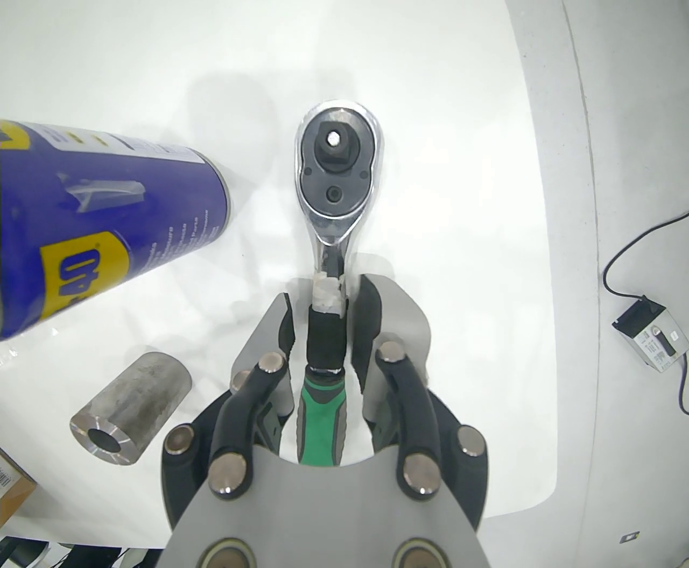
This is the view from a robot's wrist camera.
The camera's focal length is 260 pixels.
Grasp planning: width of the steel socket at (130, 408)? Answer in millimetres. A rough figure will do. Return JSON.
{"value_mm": 36}
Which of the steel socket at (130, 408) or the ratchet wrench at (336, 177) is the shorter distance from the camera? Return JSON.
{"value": "ratchet wrench"}
